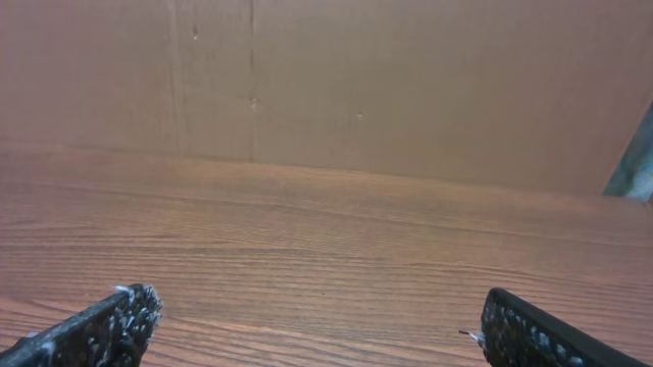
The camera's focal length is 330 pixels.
Q1. Depth-wise, how much farther is the spot at [436, 129] than the spot at [248, 331] (cm)? Format: JSON
A1. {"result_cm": 29.3}

Q2. Depth-wise, how much farther is the spot at [84, 102] than the spot at [398, 314] (cm)? Format: JSON
A2. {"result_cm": 29.6}

Q3. Depth-wise, how much farther is the spot at [304, 256] than the spot at [461, 320] (cm)? Format: JSON
A3. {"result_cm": 7.3}

Q4. The spot at [547, 305] is how far from the camera (cm)? Format: JSON
A4. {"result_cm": 35.0}

